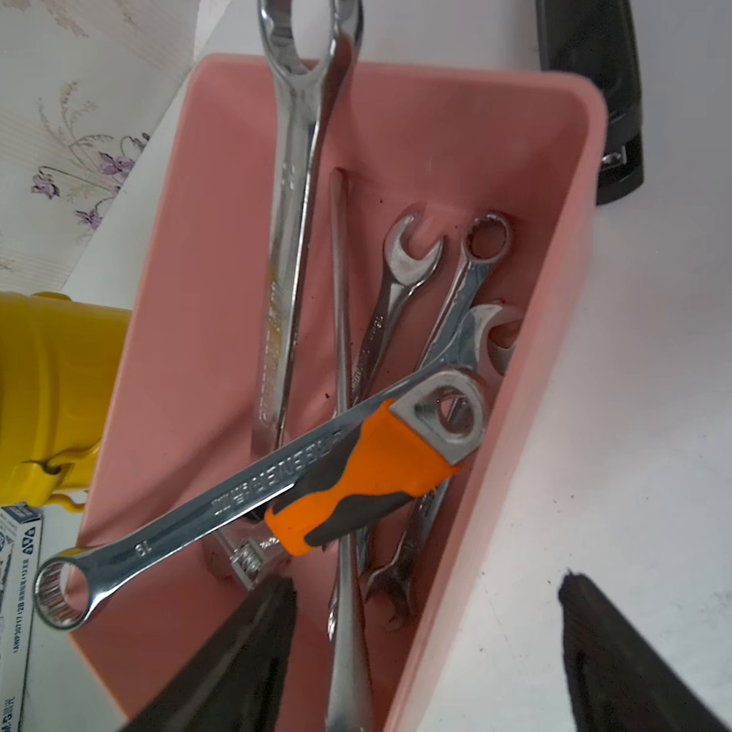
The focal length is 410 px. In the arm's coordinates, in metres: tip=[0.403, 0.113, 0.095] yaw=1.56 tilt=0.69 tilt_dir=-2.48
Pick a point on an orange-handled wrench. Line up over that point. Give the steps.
Orange-handled wrench: at (367, 469)
Where the gripper would land: (514, 503)
Offset right in the picture ≈ -0.029 m
Offset up in the picture ≈ 0.022 m
Picture right, in the arm's axes = (cos(yaw), sin(yaw)) = (cos(1.56), sin(1.56)) = (0.011, 1.000)
Picture up, in the arm's axes = (-sin(yaw), cos(yaw)) = (-1.000, 0.011)
Move = offset right · picture right + offset up · picture up = -0.029 · (0.011, 1.000) + 0.022 · (-1.000, 0.011) = (-0.022, -0.029) m
New position = tip + move = (0.403, 0.113) + (-0.022, -0.029) = (0.381, 0.084) m
Length of the move = √((-0.022)² + (-0.029)²) = 0.036 m
Lined up before moving (within 0.02 m)? 0.036 ≥ 0.02, so no
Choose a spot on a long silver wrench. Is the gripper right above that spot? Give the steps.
Long silver wrench: at (294, 190)
Where the gripper would land: (514, 503)
Offset right in the picture ≈ -0.059 m
Offset up in the picture ≈ 0.110 m
Picture right, in the arm's axes = (cos(yaw), sin(yaw)) = (cos(1.56), sin(1.56)) = (0.011, 1.000)
Picture up, in the arm's axes = (-sin(yaw), cos(yaw)) = (-1.000, 0.011)
Move = offset right · picture right + offset up · picture up = -0.059 · (0.011, 1.000) + 0.110 · (-1.000, 0.011) = (-0.111, -0.058) m
New position = tip + move = (0.403, 0.113) + (-0.111, -0.058) = (0.292, 0.055) m
Length of the move = √((-0.111)² + (-0.058)²) = 0.125 m
Lined up (within 0.02 m)? 0.125 ≥ 0.02, so no
